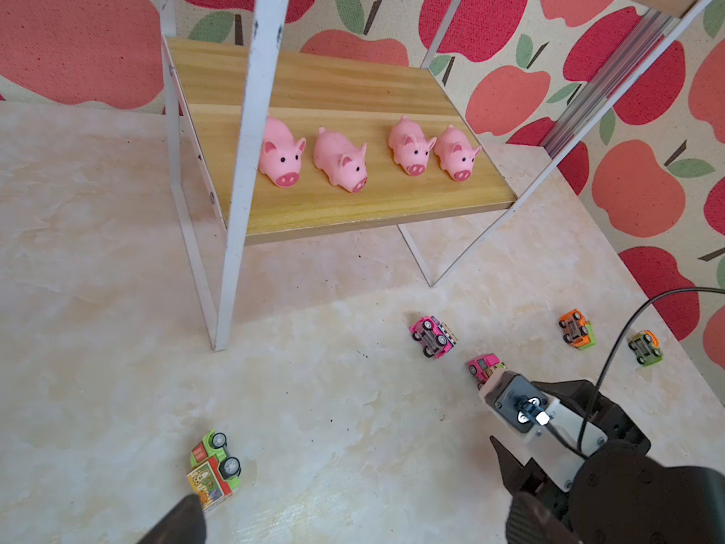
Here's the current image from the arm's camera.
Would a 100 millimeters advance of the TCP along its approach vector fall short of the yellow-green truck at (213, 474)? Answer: Yes.
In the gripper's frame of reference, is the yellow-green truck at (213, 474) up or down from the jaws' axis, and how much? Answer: Down 155 millimeters.
